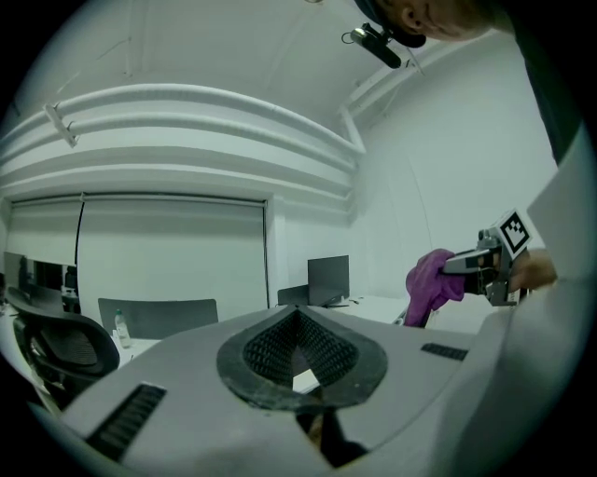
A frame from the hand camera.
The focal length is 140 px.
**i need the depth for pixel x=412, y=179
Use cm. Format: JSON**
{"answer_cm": 111.1}

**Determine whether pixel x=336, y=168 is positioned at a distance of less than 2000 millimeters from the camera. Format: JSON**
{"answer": true}

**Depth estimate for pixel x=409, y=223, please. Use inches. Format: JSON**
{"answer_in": 45.3}

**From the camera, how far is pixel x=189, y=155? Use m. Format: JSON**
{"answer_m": 0.807}

